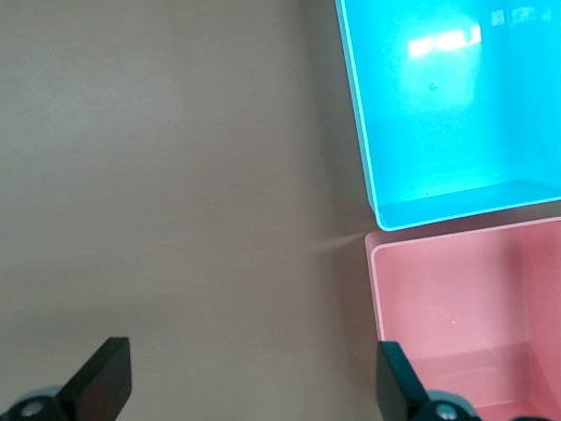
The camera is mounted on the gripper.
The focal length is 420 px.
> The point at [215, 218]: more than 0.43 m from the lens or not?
yes
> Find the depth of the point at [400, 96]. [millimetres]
554 mm or so.
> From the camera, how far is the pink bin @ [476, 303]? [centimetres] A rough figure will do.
The depth is 60 cm.
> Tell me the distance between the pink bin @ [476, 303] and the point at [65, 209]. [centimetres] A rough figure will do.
About 60 cm.
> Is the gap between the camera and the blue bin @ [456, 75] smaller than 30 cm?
no
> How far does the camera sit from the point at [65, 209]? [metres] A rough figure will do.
The point at [65, 209] sits about 0.59 m away.
